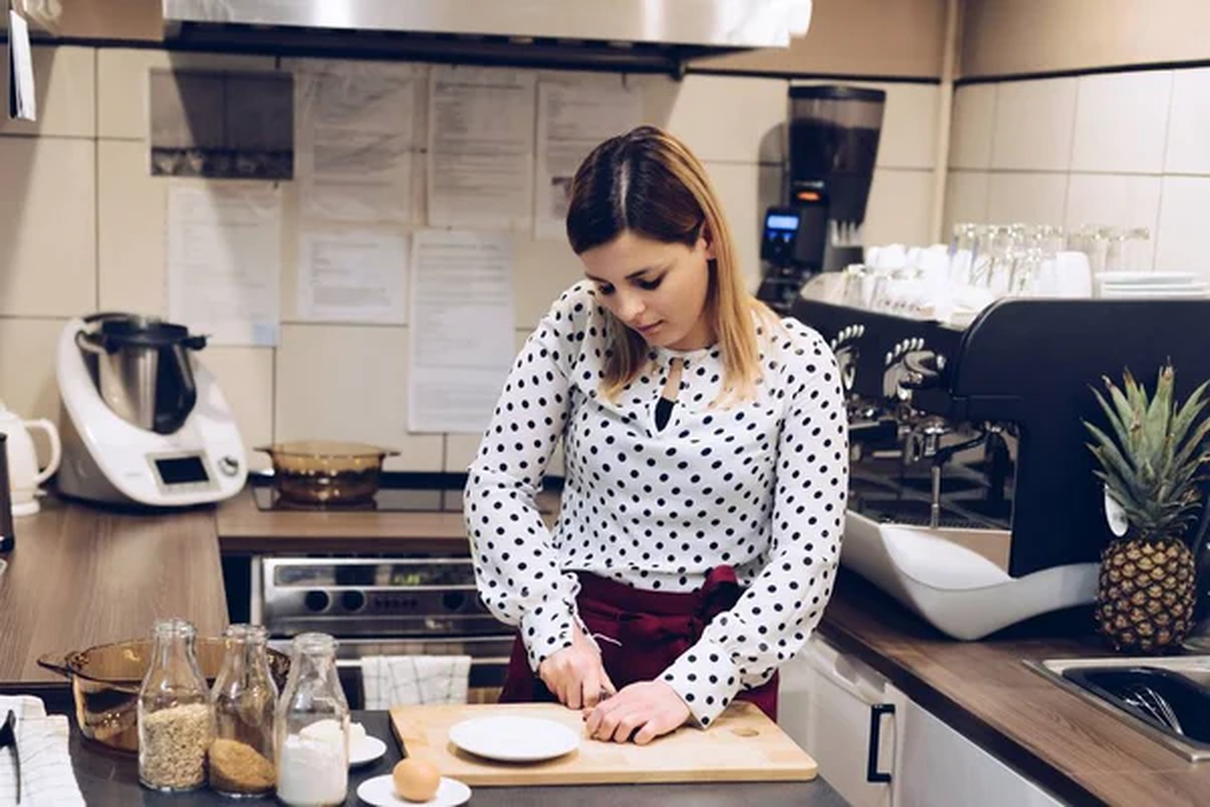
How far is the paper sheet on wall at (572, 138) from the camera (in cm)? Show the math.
Endpoints: (568, 77), (564, 238)
Physical span ≈ 31.8 cm
Apparent span = √((568 - 564)² + (238 - 77)²) = 161 px
Focal length ≈ 1620 px
Distance from the camera = focal length × physical span / apparent span = 1620 × 31.8 / 161 = 320.0 cm
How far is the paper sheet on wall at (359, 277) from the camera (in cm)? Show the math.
Endpoints: (297, 277), (407, 277)
Physical span ≈ 21.4 cm
Apparent span = 407 - 297 = 110 px
Distance from the camera = focal length × physical span / apparent span = 1620 × 21.4 / 110 = 315.2 cm
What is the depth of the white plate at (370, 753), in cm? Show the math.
Endpoints: (349, 766), (384, 741)
Physical span ≈ 4.2 cm
Apparent span = √((384 - 349)² + (766 - 741)²) = 43 px
Distance from the camera = focal length × physical span / apparent span = 1620 × 4.2 / 43 = 158.2 cm
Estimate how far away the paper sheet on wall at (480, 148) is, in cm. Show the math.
Endpoints: (482, 69), (478, 227)
Physical span ≈ 30.9 cm
Apparent span = √((482 - 478)² + (227 - 69)²) = 158 px
Distance from the camera = focal length × physical span / apparent span = 1620 × 30.9 / 158 = 316.8 cm
